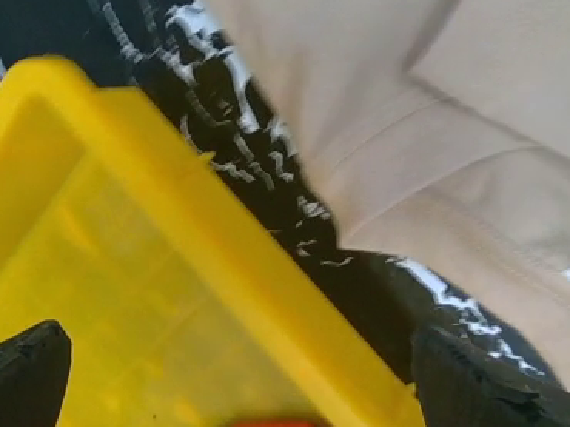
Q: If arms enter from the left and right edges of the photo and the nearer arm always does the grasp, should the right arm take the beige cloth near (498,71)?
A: Yes.
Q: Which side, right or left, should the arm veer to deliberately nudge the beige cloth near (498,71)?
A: Right.
